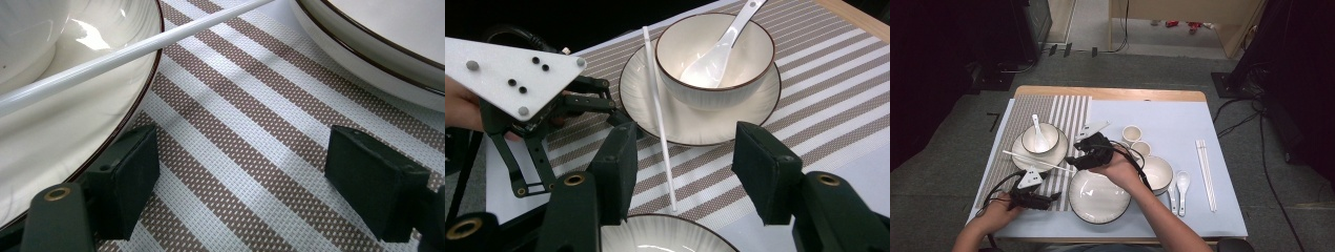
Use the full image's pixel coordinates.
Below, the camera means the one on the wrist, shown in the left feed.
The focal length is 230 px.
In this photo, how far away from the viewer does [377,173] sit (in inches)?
2.38

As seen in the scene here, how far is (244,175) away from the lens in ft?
0.331

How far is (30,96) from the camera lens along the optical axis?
77 millimetres

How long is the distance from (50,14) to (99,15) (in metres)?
0.056

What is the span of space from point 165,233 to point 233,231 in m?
0.027

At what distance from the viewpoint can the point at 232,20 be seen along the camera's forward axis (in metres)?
0.151

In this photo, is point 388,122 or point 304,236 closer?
point 304,236

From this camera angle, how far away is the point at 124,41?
128 mm

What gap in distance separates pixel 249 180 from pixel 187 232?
0.033 meters

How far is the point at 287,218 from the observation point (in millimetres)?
92

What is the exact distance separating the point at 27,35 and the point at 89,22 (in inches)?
2.47

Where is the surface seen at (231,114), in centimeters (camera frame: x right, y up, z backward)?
(0.5, 0.6, -11.6)

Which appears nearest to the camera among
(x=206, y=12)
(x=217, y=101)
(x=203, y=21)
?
(x=203, y=21)

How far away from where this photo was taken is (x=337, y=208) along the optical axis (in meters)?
0.094

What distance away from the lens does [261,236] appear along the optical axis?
8.9cm

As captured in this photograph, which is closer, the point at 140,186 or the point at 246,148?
the point at 140,186

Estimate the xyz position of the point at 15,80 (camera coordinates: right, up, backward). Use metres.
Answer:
(-0.095, 0.021, -0.103)
